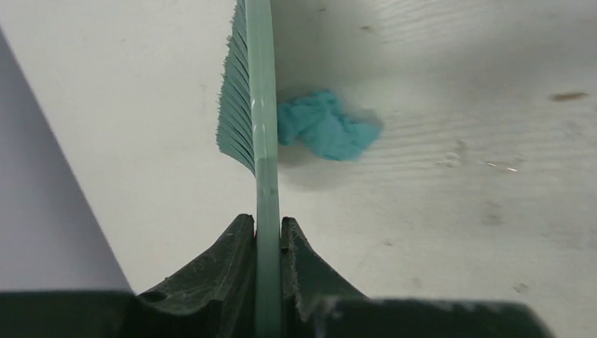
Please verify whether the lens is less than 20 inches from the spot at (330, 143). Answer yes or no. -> yes
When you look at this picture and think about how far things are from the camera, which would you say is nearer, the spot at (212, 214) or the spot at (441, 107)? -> spot at (441, 107)
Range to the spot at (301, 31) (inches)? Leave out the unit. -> 8.5
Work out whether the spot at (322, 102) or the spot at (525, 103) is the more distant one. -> spot at (322, 102)
